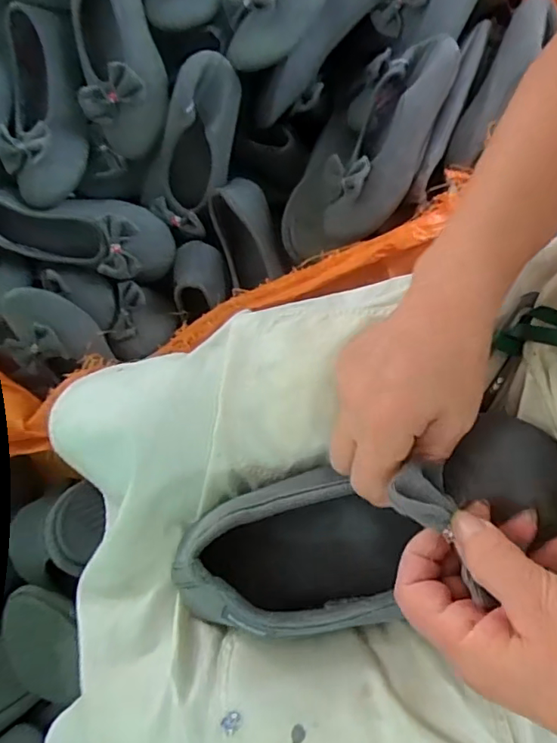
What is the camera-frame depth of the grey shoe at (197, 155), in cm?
63.8
